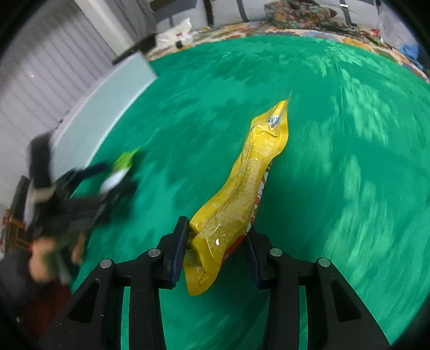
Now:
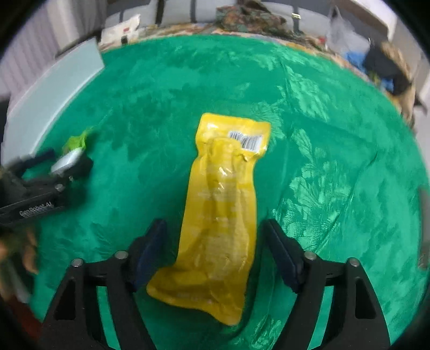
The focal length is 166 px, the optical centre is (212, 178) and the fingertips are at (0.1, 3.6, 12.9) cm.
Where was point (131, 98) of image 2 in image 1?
[177, 116]
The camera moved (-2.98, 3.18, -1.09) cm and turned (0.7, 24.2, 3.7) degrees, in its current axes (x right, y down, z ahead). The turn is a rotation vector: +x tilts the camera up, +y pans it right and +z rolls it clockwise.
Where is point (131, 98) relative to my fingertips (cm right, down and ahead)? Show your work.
In image 1: (177, 116)
Lens distortion: too large to triangulate
Depth ≈ 19.7 cm
Right of the camera ≈ -11.5 cm
Down from the camera ≈ -11.4 cm
Offset = (right, down, depth) - fingertips = (-11.5, -11.4, 19.7) - (0.1, 3.6, 12.9) = (-11.6, -15.0, 6.8) cm
Would closing now pinch that exact spot? no
